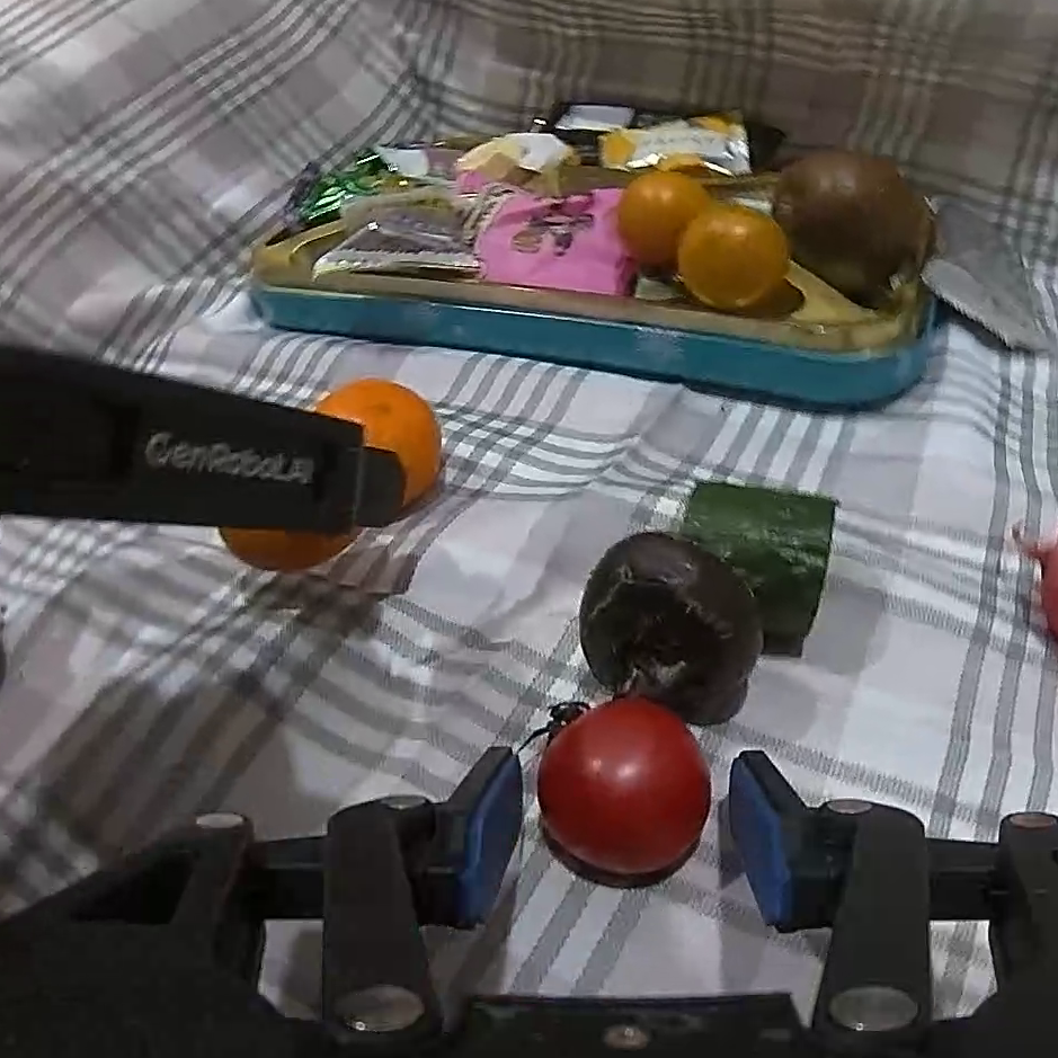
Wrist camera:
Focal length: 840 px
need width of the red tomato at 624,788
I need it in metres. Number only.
0.029

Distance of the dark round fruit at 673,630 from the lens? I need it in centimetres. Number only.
16.8

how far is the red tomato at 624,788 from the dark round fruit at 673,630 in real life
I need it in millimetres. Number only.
46

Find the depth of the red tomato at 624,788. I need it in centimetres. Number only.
12.8

